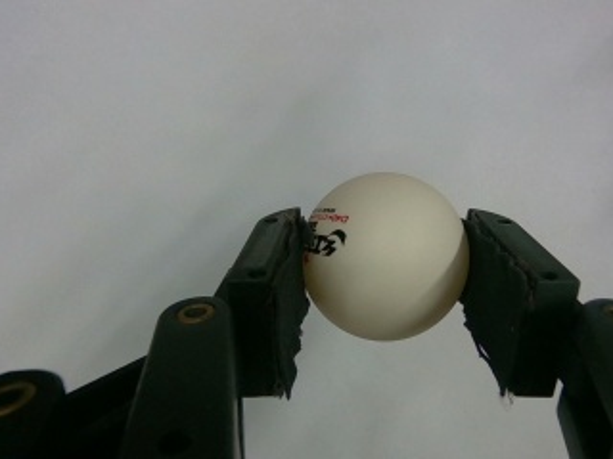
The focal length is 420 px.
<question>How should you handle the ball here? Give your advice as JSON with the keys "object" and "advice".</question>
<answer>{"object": "white ball", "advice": "Keep the jaws centred on opposite sides of the ball and grip it gently, so that it is neither crushed nor allowed to slip out."}</answer>
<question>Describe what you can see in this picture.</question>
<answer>A white ball with black and red printing sits between the two dark jaws of a gripper, against a plain pale grey background.</answer>
<question>Need depth of the white ball @ <384, 255> from the camera. (in centimetres) Answer in JSON.</question>
<answer>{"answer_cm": 7.8}</answer>
<question>how far away is point <531, 345> from point <610, 155>
(in centimetres) Answer in JSON.</question>
<answer>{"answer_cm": 21.7}</answer>
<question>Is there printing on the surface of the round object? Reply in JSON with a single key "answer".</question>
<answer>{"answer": "yes"}</answer>
<question>Report the depth value at point <395, 255>. (in centimetres) Answer in JSON.</question>
<answer>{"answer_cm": 7.9}</answer>
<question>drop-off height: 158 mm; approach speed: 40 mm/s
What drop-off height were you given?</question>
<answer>The drop-off height is 158 mm.</answer>
